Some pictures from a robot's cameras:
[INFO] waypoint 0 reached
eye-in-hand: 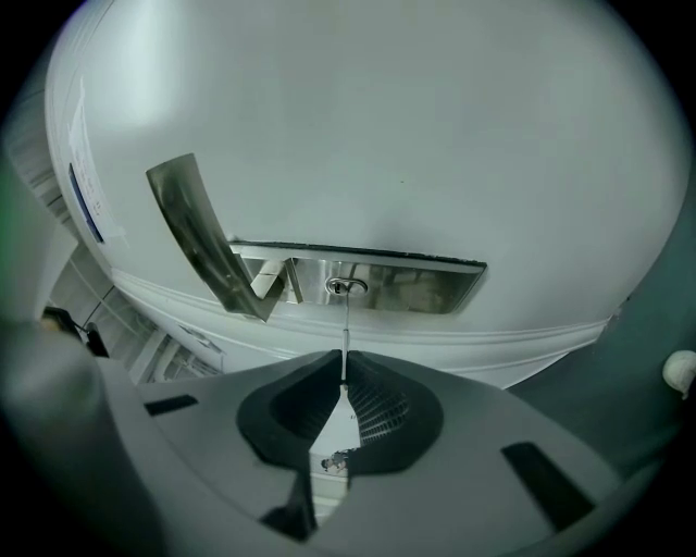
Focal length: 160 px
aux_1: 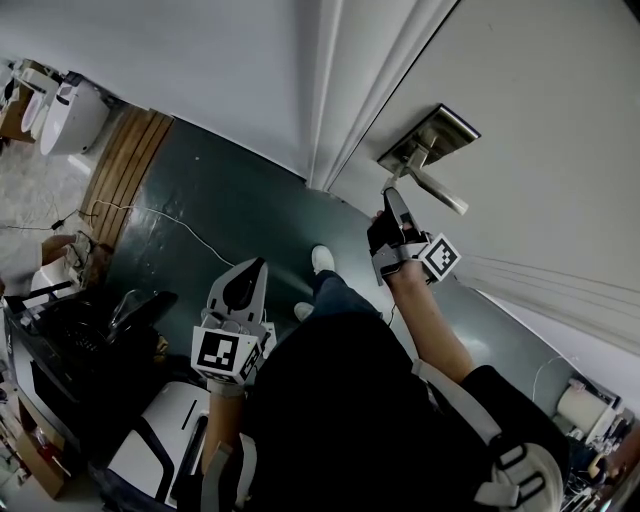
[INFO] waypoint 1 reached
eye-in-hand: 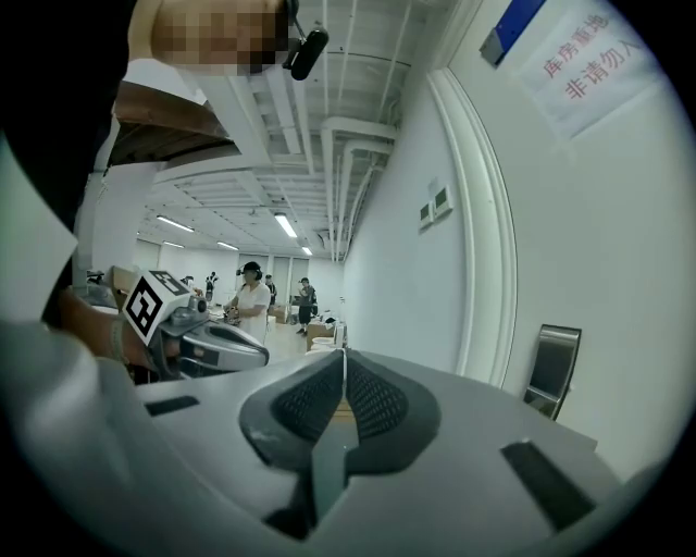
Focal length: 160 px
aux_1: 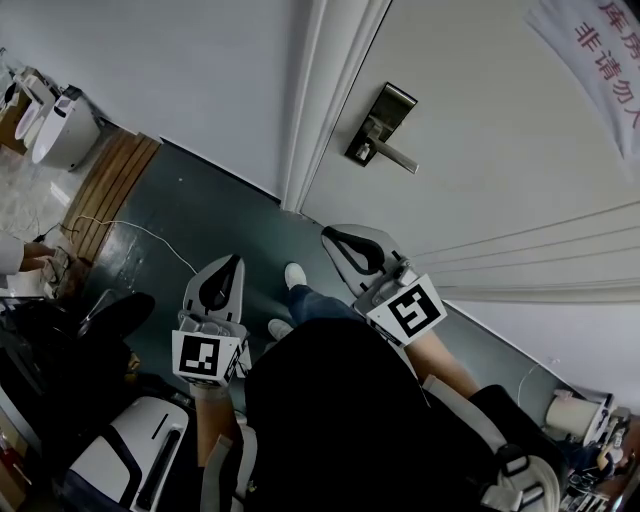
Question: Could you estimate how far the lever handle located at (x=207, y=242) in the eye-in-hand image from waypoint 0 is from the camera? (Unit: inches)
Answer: 2.8

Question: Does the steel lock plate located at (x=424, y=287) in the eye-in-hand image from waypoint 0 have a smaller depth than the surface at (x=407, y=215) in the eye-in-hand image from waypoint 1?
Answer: Yes

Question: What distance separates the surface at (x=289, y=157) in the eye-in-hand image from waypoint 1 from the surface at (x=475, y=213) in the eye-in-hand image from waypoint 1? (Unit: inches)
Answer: 66.6

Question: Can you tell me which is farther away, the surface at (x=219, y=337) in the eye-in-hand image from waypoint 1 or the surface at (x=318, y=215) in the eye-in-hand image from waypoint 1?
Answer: surface at (x=318, y=215) in the eye-in-hand image from waypoint 1

